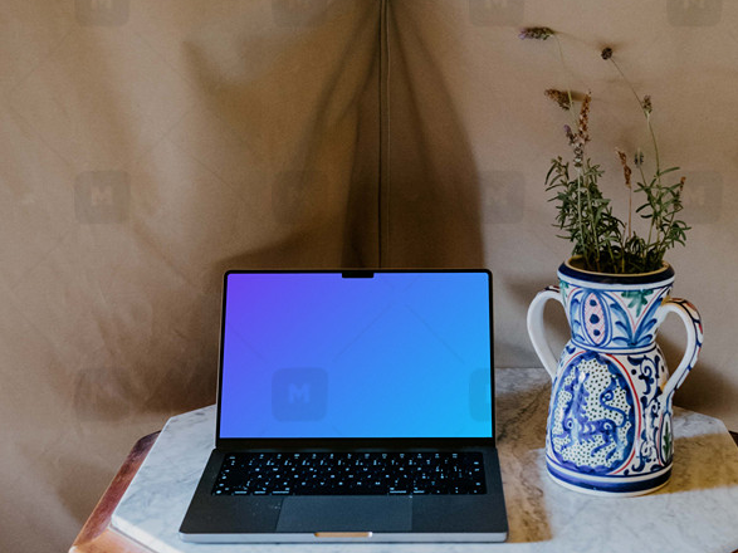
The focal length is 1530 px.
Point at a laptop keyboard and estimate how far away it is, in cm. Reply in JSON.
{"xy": [351, 473], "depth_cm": 155.6}
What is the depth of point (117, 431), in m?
1.96
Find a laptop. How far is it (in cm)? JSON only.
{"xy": [353, 411], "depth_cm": 164.6}
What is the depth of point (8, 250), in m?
1.83
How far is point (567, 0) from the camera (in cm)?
184.4
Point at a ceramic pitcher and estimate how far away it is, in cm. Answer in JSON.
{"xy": [612, 378], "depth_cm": 152.6}
